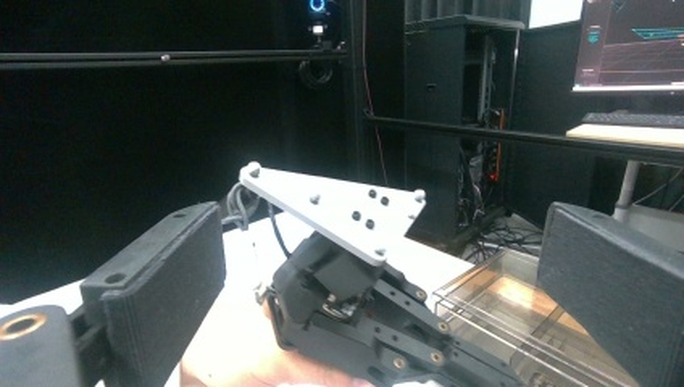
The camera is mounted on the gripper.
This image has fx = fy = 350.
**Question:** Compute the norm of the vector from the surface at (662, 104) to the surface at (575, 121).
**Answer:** 32 centimeters

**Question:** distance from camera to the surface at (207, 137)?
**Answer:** 122 centimeters

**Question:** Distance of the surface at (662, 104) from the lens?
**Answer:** 141 centimeters

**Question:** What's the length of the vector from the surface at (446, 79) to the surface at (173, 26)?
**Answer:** 114 centimeters

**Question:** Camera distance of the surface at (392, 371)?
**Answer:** 18 centimeters

